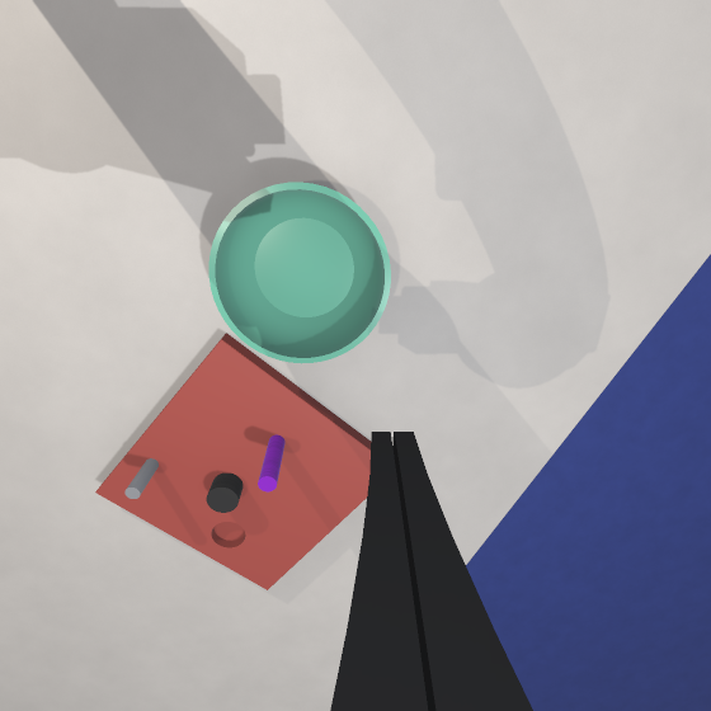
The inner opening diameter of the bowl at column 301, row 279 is 9.9 cm.
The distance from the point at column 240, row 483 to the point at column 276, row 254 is 17.6 cm.
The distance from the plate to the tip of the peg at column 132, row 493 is 3.3 cm.
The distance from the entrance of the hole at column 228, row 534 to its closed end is 0.8 cm.
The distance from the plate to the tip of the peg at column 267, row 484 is 4.9 cm.
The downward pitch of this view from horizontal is 69°.
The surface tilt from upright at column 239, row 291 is 33°.
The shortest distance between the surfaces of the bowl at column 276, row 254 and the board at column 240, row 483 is 2.5 cm.
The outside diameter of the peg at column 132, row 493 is 1.0 cm.
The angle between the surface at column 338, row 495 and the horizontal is 0°.
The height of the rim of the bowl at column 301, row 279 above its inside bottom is 3.4 cm.
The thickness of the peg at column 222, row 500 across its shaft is 2.4 cm.
